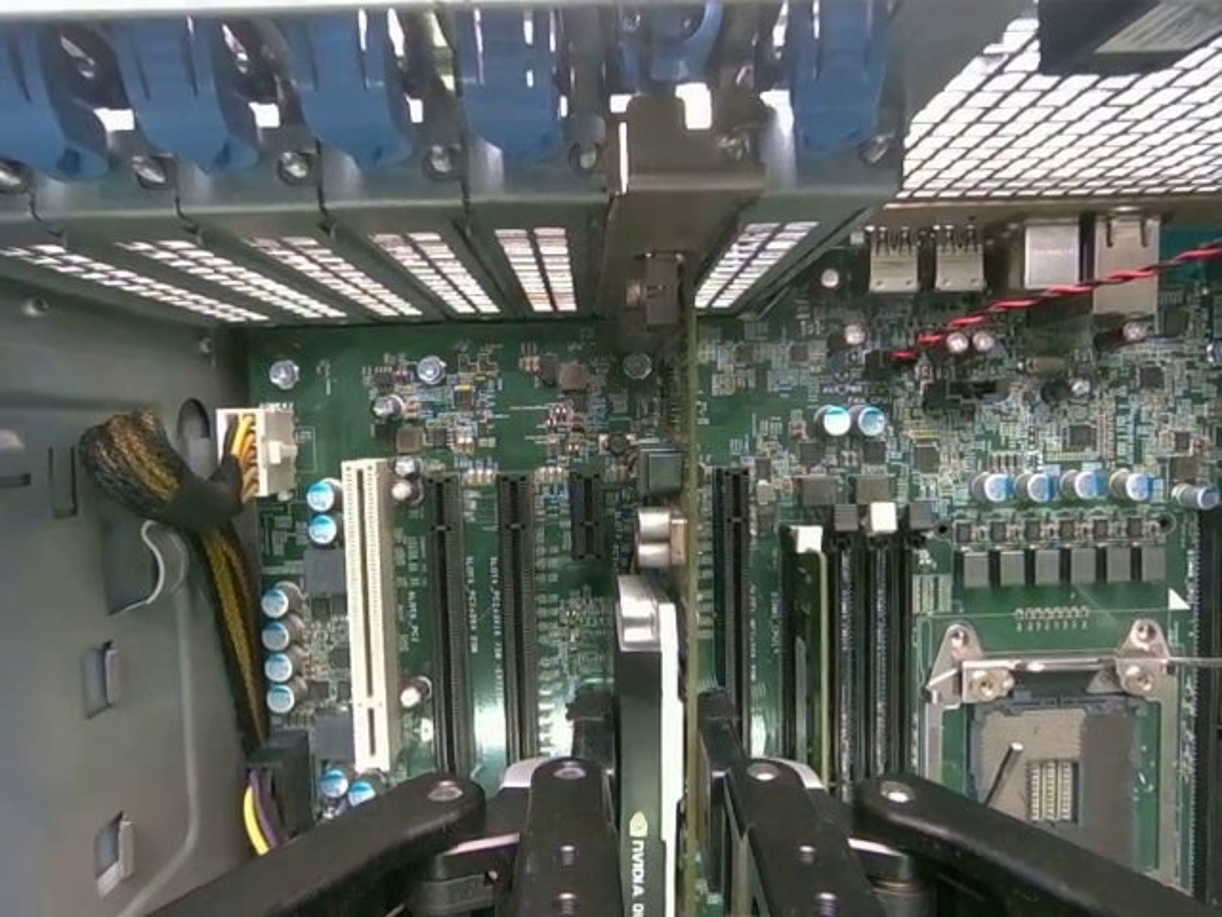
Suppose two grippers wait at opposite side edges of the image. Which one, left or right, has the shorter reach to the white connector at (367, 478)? Left.
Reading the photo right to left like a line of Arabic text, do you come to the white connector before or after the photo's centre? After.
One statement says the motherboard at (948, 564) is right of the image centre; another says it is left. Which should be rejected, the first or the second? The second.
